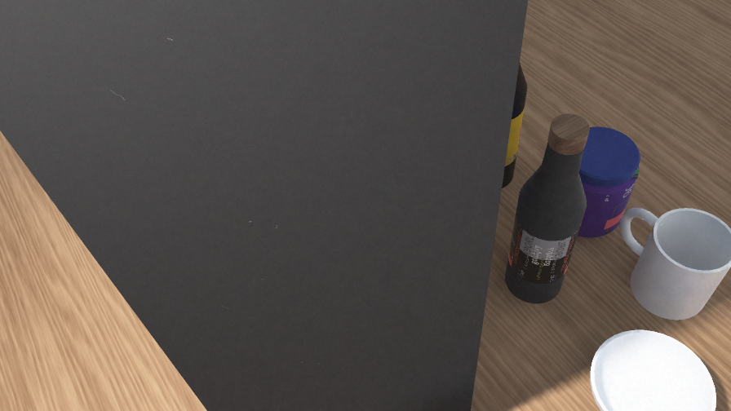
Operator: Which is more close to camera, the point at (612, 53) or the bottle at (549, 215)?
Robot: The bottle at (549, 215)
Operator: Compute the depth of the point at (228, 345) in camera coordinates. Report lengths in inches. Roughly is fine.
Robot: 15 in
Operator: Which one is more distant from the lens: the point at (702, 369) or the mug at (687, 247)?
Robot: The mug at (687, 247)
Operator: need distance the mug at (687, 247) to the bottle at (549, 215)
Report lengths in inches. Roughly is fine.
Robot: 8 in
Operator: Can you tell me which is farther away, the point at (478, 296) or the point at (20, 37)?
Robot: The point at (478, 296)
